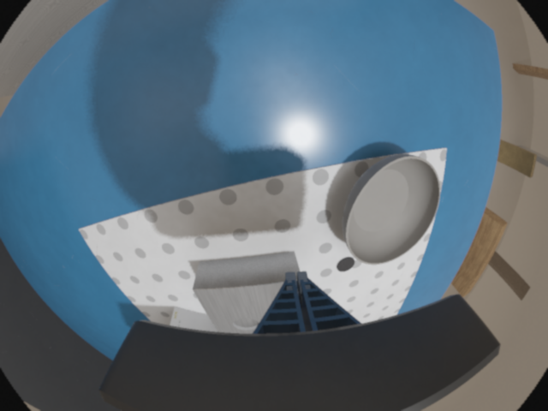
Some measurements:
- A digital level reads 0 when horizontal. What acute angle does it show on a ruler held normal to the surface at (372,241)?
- Around 51°.
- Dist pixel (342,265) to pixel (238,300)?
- Around 4 in.
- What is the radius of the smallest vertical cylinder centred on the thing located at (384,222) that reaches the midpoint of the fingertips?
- Around 4 in.
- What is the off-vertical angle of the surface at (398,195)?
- Around 90°.
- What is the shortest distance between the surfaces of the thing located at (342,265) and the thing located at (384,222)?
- Around 1 in.
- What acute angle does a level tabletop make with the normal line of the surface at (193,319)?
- Around 0°.
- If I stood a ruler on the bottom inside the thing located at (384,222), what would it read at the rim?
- Around 1 in.
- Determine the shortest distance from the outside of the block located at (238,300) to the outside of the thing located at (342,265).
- Around 2 in.
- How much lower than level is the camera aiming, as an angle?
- Around 62°.
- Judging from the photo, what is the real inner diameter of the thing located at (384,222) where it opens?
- Around 4 in.
